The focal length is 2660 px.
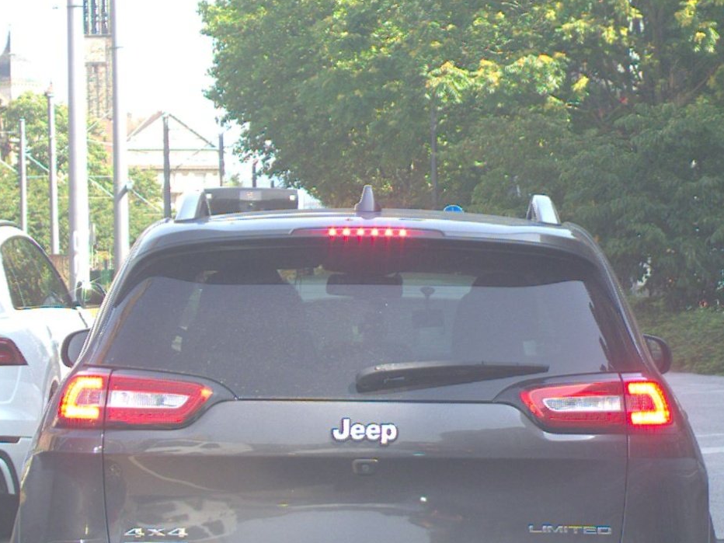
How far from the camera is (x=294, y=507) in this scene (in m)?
6.25

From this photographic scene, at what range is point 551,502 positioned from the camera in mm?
6291

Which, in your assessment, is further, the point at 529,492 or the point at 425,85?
the point at 425,85

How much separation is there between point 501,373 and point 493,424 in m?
0.15

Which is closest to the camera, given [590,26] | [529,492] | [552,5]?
[529,492]

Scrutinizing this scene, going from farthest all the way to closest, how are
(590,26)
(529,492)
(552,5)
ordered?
1. (552,5)
2. (590,26)
3. (529,492)

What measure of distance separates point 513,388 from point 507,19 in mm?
61957

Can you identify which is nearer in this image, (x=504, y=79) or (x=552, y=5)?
(x=504, y=79)

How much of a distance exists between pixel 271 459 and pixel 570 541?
0.74m

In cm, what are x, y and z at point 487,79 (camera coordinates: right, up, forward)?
(292, 444, 6197)

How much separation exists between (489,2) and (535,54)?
5024 millimetres

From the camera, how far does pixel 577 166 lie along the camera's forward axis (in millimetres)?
41739

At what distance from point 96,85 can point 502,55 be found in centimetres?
2279

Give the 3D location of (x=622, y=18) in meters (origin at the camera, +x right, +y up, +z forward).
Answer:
(6.12, 5.91, 62.47)

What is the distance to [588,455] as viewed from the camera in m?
6.31

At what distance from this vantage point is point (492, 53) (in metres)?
75.7

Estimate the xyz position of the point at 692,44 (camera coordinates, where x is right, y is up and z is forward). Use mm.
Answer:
(9489, 6464, 76493)

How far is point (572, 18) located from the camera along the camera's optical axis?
6452 cm

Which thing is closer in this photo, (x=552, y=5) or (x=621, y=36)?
(x=621, y=36)

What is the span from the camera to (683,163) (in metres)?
34.6

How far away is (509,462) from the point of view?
6.22m

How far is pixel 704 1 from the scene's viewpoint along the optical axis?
6283cm

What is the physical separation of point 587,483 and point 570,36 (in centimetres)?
5867
